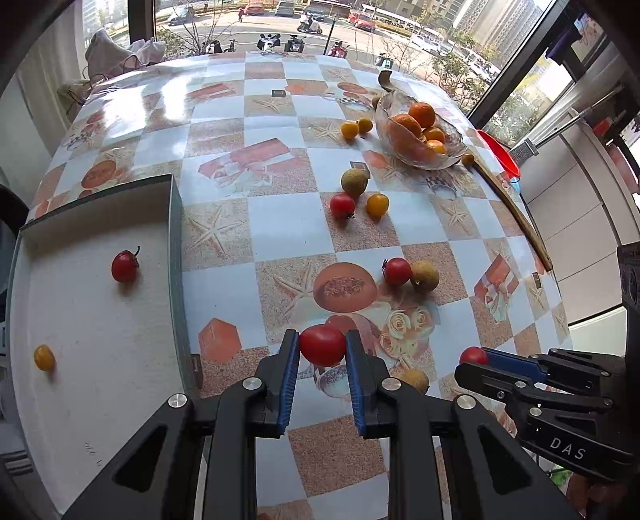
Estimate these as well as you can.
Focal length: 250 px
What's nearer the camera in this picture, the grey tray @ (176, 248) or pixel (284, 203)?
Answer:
The grey tray @ (176, 248).
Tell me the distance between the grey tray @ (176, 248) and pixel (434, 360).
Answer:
8.9 inches.
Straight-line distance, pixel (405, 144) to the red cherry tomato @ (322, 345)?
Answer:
9.2 inches.
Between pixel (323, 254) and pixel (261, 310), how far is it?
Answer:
2.7 inches.
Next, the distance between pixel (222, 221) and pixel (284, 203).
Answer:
2.3 inches.
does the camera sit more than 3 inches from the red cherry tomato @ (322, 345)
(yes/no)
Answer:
Yes.
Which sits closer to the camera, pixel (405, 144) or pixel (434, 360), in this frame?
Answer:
Pixel (434, 360).
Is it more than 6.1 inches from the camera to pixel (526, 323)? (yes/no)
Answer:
Yes.
